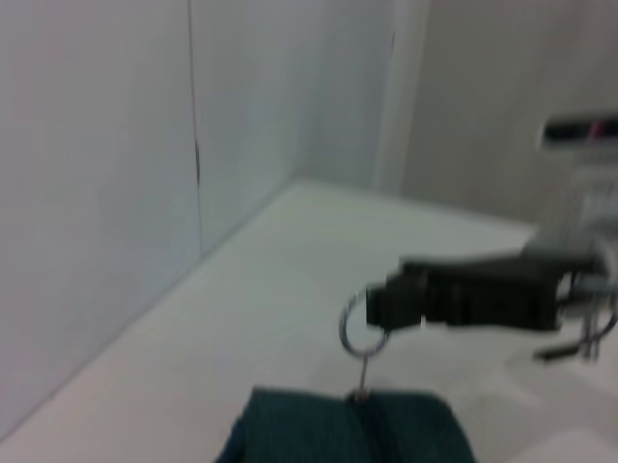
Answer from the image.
- the surface at x=123, y=406 range from camera: 46.3cm
- the surface at x=134, y=112 range from camera: 47.1cm
- the surface at x=386, y=246 range from camera: 69.4cm
- the surface at x=80, y=68 range from camera: 40.7cm
- the surface at x=288, y=215 range from camera: 74.2cm
